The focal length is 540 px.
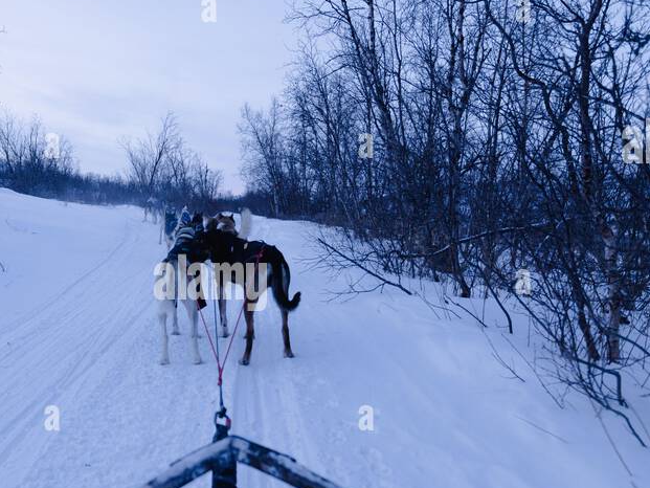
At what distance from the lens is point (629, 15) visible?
4.33 meters

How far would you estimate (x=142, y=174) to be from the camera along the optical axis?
65.2 metres

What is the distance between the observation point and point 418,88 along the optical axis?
1118 centimetres

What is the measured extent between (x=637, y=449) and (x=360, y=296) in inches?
249

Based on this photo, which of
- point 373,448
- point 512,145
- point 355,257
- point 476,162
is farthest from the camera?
point 355,257

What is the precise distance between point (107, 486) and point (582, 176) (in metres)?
4.82

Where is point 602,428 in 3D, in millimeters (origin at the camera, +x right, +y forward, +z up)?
(1945, 4239, -1377)

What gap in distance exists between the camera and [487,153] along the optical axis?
1014cm

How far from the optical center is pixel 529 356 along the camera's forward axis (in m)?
5.84

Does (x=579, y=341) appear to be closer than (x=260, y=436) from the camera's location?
No

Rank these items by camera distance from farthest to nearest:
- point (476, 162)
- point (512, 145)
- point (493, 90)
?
1. point (476, 162)
2. point (493, 90)
3. point (512, 145)

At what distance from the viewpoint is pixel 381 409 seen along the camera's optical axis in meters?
4.79

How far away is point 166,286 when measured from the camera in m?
6.18

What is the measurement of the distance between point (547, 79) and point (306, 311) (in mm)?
4757

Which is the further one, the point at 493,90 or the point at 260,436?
the point at 493,90

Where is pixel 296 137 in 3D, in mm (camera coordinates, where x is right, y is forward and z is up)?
(-2300, 37438, 6747)

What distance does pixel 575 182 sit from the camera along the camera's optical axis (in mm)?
5222

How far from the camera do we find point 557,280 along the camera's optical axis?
5877 millimetres

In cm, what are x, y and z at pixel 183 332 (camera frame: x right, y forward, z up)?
(-204, 734, -126)

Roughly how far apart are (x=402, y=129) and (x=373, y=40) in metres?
2.16

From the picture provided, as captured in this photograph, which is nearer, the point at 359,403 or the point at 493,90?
the point at 359,403

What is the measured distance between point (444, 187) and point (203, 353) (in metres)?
6.57

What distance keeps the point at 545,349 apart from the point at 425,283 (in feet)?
16.9
